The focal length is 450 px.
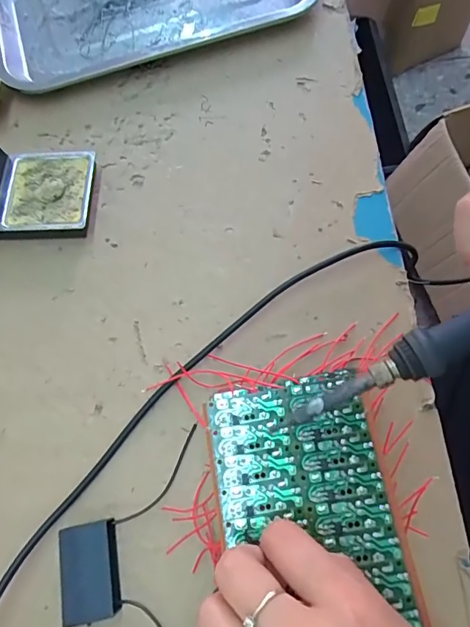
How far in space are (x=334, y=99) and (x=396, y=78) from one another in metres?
1.060

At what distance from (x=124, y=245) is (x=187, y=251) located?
0.168ft

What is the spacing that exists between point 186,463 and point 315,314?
132 mm

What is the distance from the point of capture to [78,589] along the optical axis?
272 mm

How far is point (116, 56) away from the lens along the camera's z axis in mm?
403

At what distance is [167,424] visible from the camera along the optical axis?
311mm

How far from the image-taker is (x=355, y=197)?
351mm

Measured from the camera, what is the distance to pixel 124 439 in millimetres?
310

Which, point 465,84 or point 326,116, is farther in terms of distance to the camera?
point 465,84

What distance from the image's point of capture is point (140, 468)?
0.995ft

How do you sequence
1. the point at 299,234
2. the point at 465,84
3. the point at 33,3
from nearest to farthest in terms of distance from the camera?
the point at 299,234
the point at 33,3
the point at 465,84

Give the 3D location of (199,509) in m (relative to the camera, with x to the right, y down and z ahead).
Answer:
(-0.021, 0.115, 0.281)

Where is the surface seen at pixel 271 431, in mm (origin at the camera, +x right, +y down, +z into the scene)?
(22, 68, 270)

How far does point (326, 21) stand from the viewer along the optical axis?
0.404 metres

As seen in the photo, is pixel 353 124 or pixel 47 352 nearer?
pixel 47 352

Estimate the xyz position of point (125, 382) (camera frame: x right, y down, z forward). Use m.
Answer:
(-0.076, 0.047, 0.321)

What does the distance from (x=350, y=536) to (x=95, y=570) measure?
0.146 m

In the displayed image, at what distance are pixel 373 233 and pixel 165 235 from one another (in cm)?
16.0

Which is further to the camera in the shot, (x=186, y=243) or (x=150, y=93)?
(x=150, y=93)

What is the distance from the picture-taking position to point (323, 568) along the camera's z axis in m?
0.191

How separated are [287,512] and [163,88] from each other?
0.352 metres

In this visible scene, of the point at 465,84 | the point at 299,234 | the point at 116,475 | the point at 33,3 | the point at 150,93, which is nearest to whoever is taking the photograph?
the point at 116,475

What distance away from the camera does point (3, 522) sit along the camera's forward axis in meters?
0.299
